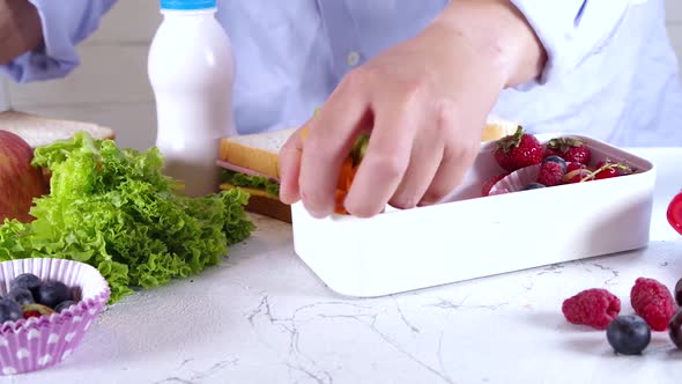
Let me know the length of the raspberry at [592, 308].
0.025 meters.

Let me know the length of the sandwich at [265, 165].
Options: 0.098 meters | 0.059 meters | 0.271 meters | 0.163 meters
0.163 meters

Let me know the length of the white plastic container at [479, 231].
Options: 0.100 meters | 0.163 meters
0.163 meters

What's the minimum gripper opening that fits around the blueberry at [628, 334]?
0.017 meters.

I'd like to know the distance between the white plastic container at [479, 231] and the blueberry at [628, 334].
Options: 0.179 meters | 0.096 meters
0.096 meters

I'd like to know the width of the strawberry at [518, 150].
0.024 meters.

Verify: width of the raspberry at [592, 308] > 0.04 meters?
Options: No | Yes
No

